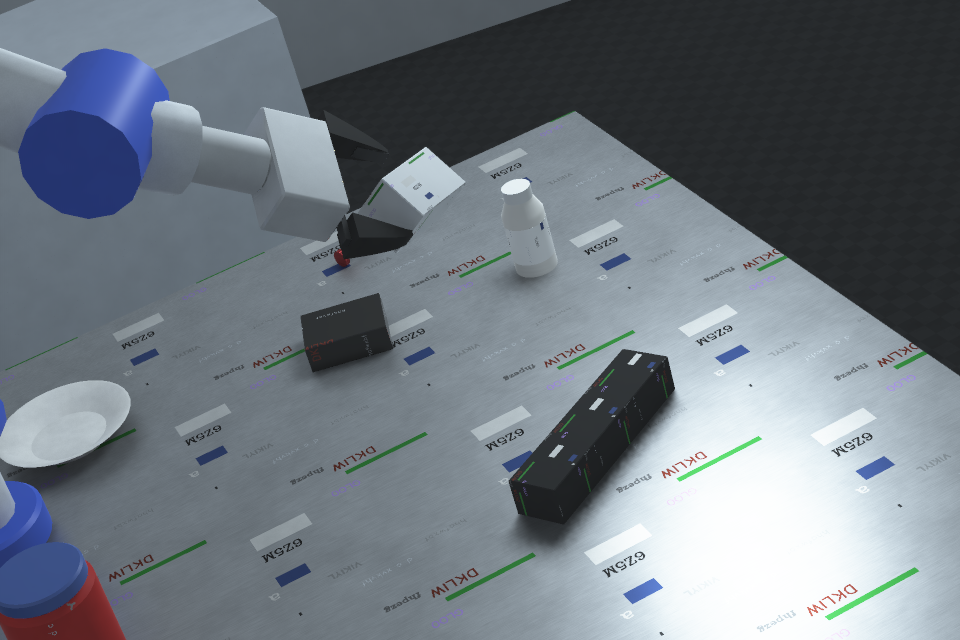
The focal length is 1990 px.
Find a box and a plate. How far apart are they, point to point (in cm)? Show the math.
Box: at (414, 194), depth ~ 159.2 cm
Plate: at (64, 424), depth ~ 202.3 cm
Difference in the image plane ~ 42.5 cm
Depth difference = 202.3 - 159.2 = 43.1 cm
Total distance = sqrt(difference in the image plane**2 + depth difference**2) = sqrt(42.5**2 + 43.1**2) = 60.5 cm
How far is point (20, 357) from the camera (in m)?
3.40
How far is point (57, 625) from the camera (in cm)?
158.4
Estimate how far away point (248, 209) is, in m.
3.47
